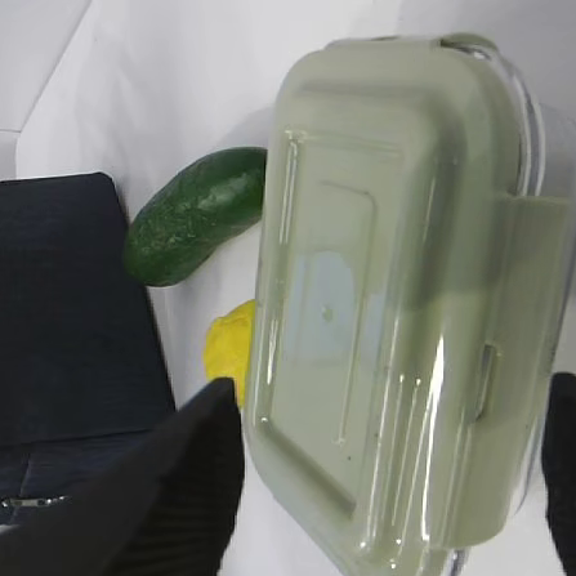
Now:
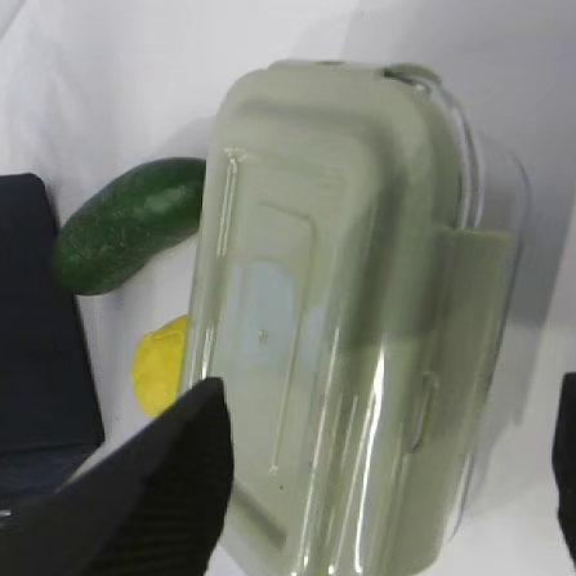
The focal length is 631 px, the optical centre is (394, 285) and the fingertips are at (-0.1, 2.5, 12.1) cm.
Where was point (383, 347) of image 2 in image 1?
[445, 319]
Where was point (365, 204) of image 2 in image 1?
[423, 175]
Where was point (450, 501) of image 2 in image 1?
[515, 472]
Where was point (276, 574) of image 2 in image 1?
[346, 542]
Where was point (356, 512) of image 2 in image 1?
[422, 481]
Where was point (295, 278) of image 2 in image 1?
[356, 255]
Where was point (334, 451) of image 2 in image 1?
[399, 423]
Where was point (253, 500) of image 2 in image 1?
[321, 471]
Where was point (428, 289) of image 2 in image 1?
[488, 258]
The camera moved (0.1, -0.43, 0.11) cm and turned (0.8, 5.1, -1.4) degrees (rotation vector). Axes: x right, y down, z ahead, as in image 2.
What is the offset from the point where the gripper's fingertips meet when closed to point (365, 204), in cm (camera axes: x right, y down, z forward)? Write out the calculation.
Same point in image 1: (423, 175)
Lens distortion: small
Corrected for the turn = (423, 175) rotated by (-0.8, -5.1, 1.4) degrees = (369, 184)
Parallax in y = 184 - 204 = -20 px
Pixels from centre = 184 - 285 = -101 px
Depth = (focal length · move down - pixels from centre · move ahead) / parallax = (631 · (-0.43) - (-101) · 0.11) / (-20) = (-271.33 - (-11.11)) / (-20) = -260.22 / (-20) = 13.0 cm
Right of the camera = (x - centre x) · depth / focal length = (365 - 394) · 13.0 / 631 = -0.6 cm
Down from the camera = (y - centre y) · depth / focal length = (204 - 285) · 13.0 / 631 = -1.7 cm
From the fingertips = (right, down, depth) - fingertips = (-0.6, -1.7, 13.0) - (-0.1, 2.5, 12.1) = (-0.5, -4.2, 0.9) cm
Between the fingers? no
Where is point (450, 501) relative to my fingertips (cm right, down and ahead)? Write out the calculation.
Same point in image 1: (515, 472)
Lens distortion: small
Corrected for the turn = (515, 472) rotated by (-0.8, -5.1, 1.4) degrees = (453, 481)
Parallax in y = 481 - 501 = -20 px
Pixels from centre = 481 - 285 = 196 px
Depth = (focal length · move down - pixels from centre · move ahead) / parallax = (631 · (-0.43) - 196 · 0.11) / (-20) = (-271.33 - 21.56) / (-20) = -292.89 / (-20) = 14.6 cm
Right of the camera = (x - centre x) · depth / focal length = (450 - 394) · 14.6 / 631 = 1.3 cm
Down from the camera = (y - centre y) · depth / focal length = (501 - 285) · 14.6 / 631 = 5.0 cm
From the fingertips = (right, down, depth) - fingertips = (1.3, 5.0, 14.6) - (-0.1, 2.5, 12.1) = (1.4, 2.5, 2.5) cm
Between the fingers? no
